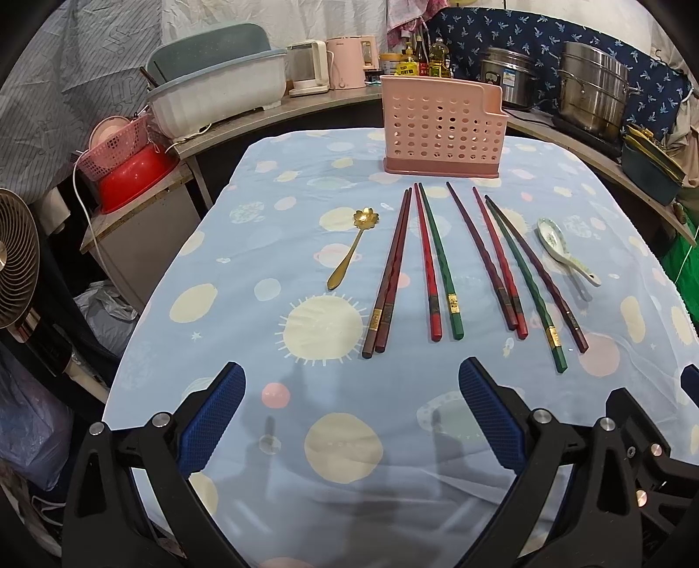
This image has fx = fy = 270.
the spot at (x=172, y=201) or the pink perforated holder at (x=441, y=127) in front	The pink perforated holder at (x=441, y=127)
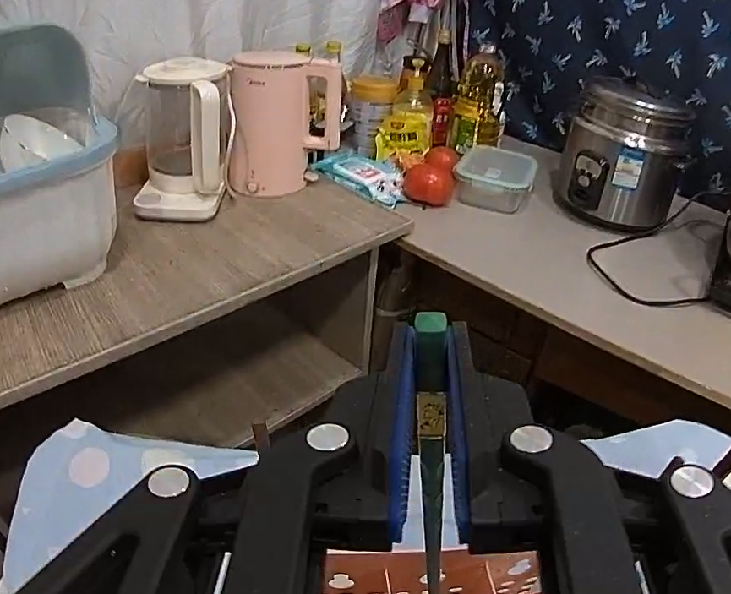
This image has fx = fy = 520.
the wooden counter at (x=193, y=270) or the rice cooker at (x=624, y=152) in front	The wooden counter
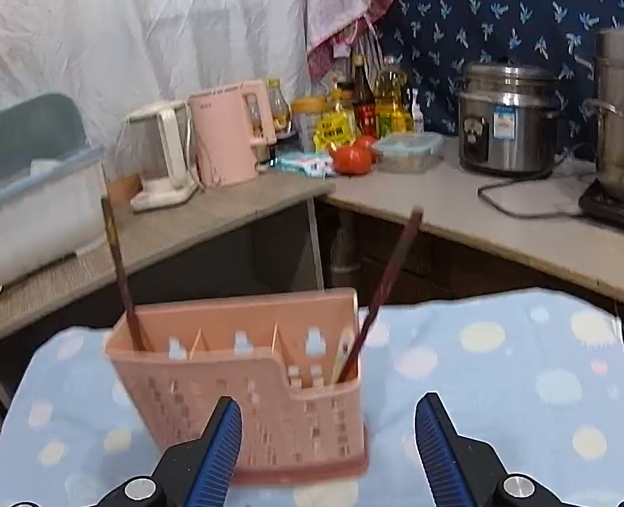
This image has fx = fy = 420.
the spot at (x=16, y=65) or the holder at (x=251, y=383) in front	The holder at (x=251, y=383)
